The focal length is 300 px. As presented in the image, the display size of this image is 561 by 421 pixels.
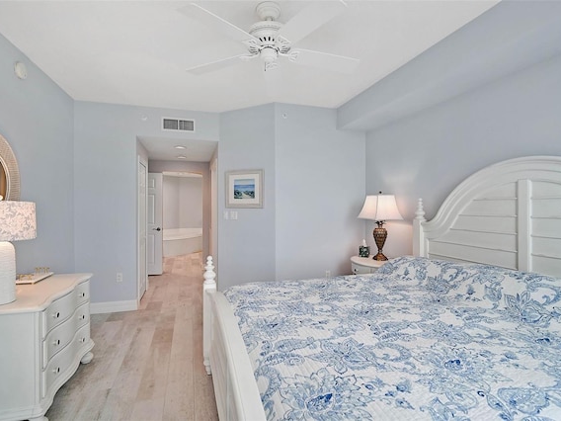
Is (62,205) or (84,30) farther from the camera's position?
(62,205)

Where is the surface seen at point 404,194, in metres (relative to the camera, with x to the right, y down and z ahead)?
(1.34, -0.18, 3.29)

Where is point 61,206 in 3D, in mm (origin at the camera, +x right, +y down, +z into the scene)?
(-2303, -47, 3204)

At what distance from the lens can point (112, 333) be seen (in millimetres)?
3035

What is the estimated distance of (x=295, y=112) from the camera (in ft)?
12.2

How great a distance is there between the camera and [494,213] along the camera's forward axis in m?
2.23

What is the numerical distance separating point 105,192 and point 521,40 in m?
4.04

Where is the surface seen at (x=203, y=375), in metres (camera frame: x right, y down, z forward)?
(-0.58, 1.25, 2.31)

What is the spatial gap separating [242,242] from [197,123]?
1.64m

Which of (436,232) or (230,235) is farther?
(230,235)

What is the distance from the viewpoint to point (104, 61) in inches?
101

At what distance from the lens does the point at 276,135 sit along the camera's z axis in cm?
365

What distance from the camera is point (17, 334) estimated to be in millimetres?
1703

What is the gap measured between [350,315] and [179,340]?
6.50 feet

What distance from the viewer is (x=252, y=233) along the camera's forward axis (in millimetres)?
3807

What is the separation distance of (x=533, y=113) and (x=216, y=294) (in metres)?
2.47

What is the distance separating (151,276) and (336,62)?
16.5 ft

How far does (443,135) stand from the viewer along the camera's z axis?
279cm

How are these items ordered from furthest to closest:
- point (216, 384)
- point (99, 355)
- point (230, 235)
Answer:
point (230, 235), point (99, 355), point (216, 384)

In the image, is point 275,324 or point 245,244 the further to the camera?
point 245,244

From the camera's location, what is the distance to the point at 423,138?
9.97 ft

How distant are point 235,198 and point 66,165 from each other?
1880 mm

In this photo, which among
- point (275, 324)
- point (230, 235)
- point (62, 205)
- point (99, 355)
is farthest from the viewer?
point (230, 235)
